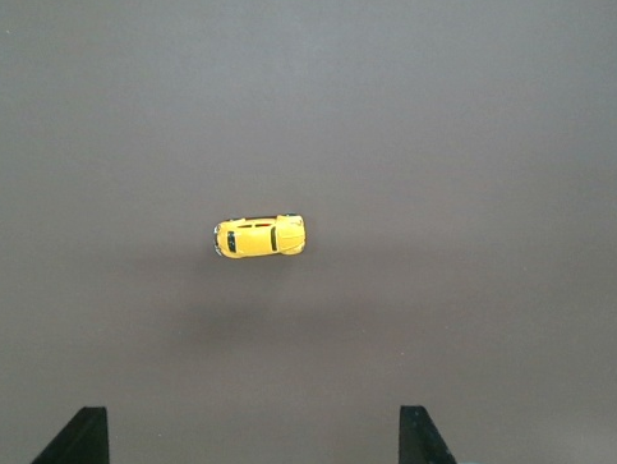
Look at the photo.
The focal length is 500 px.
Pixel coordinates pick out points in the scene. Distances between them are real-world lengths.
Say how far point x=457, y=90 is from point x=515, y=22.
=> around 9.9 centimetres
What is the depth value of point x=552, y=110?
=> around 60.3 centimetres
Could you estimate how far point x=457, y=90 is from the camera?
=> around 59.2 centimetres
What's the range from the camera to point x=323, y=440?
=> around 67.5 centimetres
What's the straight distance from point x=313, y=7 over to point x=552, y=110?
=> around 31.1 centimetres
From this vantage point, how far off is point x=15, y=309?
=> around 61.7 centimetres
